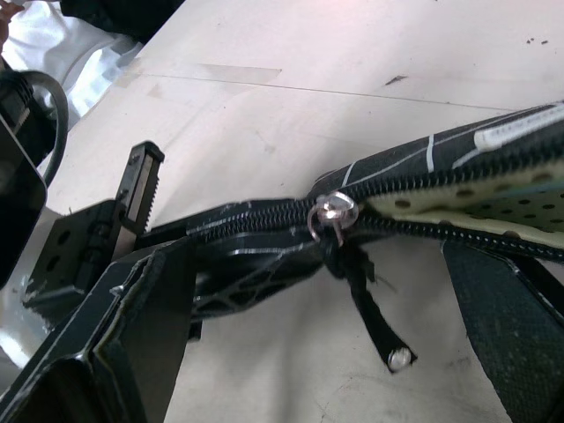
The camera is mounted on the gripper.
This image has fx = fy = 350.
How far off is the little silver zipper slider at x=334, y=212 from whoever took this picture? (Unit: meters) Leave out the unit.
0.079
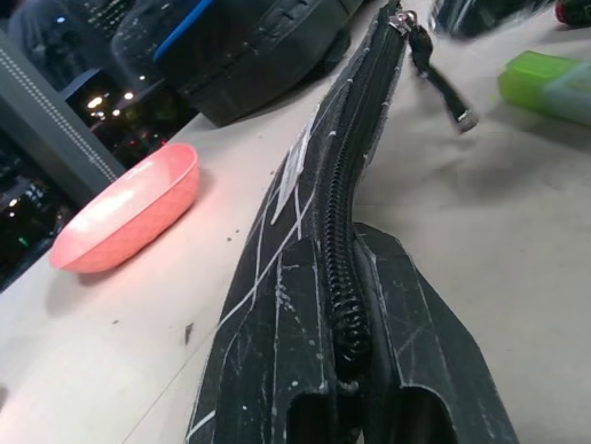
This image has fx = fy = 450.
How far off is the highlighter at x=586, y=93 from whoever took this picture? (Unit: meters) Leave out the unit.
0.179
